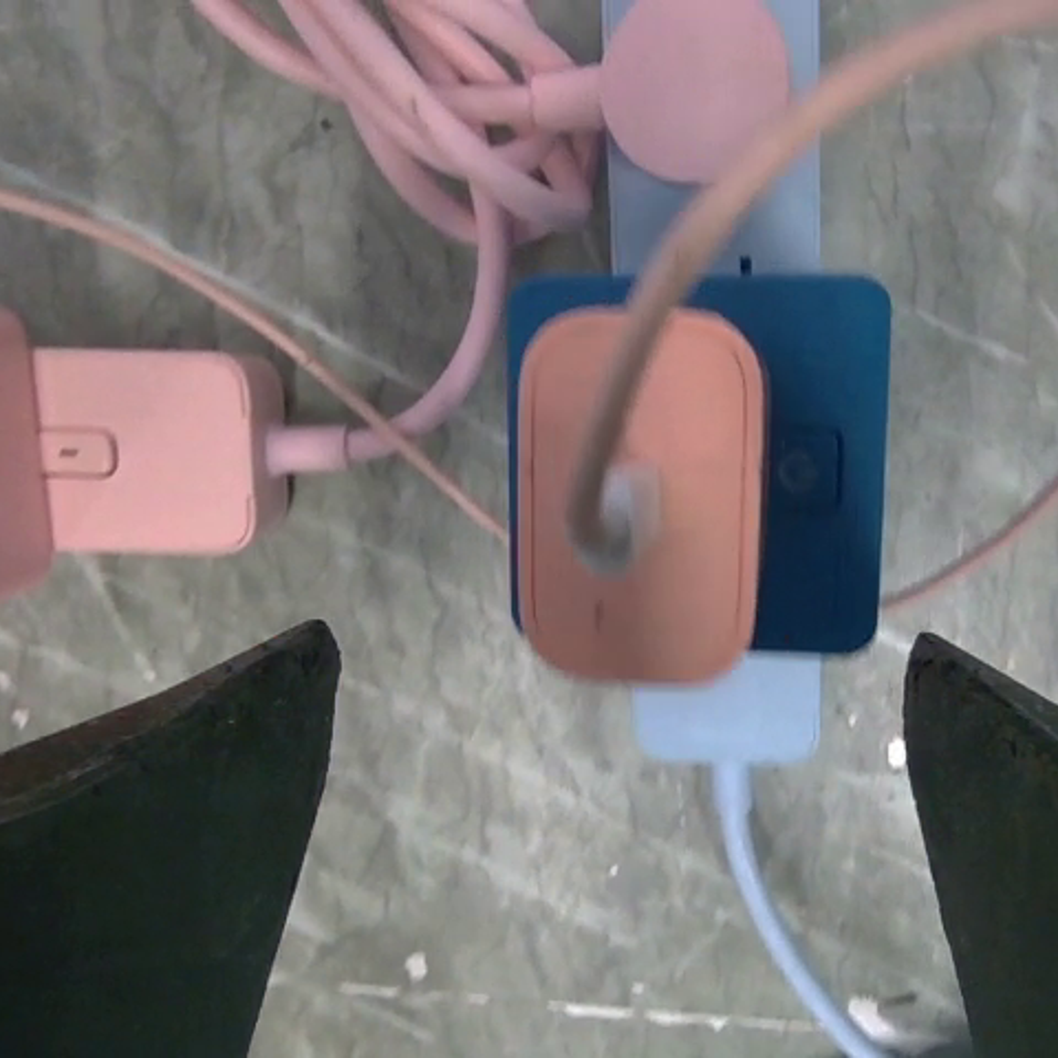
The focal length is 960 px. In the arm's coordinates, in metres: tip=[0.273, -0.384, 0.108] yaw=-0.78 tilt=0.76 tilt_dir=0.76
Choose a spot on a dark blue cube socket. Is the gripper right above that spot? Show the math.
Dark blue cube socket: pixel (818, 474)
Spot straight below the gripper: (626, 556)
Error right in the picture: about 0.030 m
Error up in the picture: about 0.027 m
Picture right, in the arm's axes = (cos(yaw), sin(yaw)) = (cos(-0.78), sin(-0.78)) = (0.711, -0.703)
Picture up, in the arm's axes = (-sin(yaw), cos(yaw)) = (0.703, 0.711)
Move = error right * picture right + error up * picture up = 0.030 * (0.711, -0.703) + 0.027 * (0.703, 0.711) = (0.040, -0.002) m
Target = tip + move = (0.273, -0.384) + (0.040, -0.002) = (0.313, -0.386) m
Distance to move = sqrt(0.040^2 + (-0.002)^2) = 0.040 m
Lined up (within 0.02 m)? 0.040 >= 0.02, so no
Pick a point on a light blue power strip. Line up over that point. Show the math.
Light blue power strip: pixel (730, 717)
Spot straight below the gripper: (626, 556)
Error right in the picture: about 0.024 m
Error up in the picture: about -0.033 m
Picture right, in the arm's axes = (cos(yaw), sin(yaw)) = (cos(-0.78), sin(-0.78)) = (0.711, -0.703)
Picture up, in the arm's axes = (-sin(yaw), cos(yaw)) = (0.703, 0.711)
Move = error right * picture right + error up * picture up = 0.024 * (0.711, -0.703) + (-0.033) * (0.703, 0.711) = (-0.006, -0.040) m
Target = tip + move = (0.273, -0.384) + (-0.006, -0.040) = (0.267, -0.424) m
Distance to move = sqrt((-0.006)^2 + (-0.040)^2) = 0.040 m
Already lined up (within 0.02 m)? 0.040 >= 0.02, so no
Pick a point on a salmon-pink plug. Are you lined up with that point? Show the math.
Salmon-pink plug: pixel (638, 490)
Spot straight below the gripper: (626, 556)
Error right in the picture: about 0.003 m
Error up in the picture: about 0.028 m
Picture right, in the arm's axes = (cos(yaw), sin(yaw)) = (cos(-0.78), sin(-0.78)) = (0.711, -0.703)
Picture up, in the arm's axes = (-sin(yaw), cos(yaw)) = (0.703, 0.711)
Move = error right * picture right + error up * picture up = 0.003 * (0.711, -0.703) + 0.028 * (0.703, 0.711) = (0.022, 0.018) m
Target = tip + move = (0.273, -0.384) + (0.022, 0.018) = (0.295, -0.366) m
Distance to move = sqrt(0.022^2 + 0.018^2) = 0.028 m
Lined up (within 0.02 m)? 0.028 >= 0.02, so no
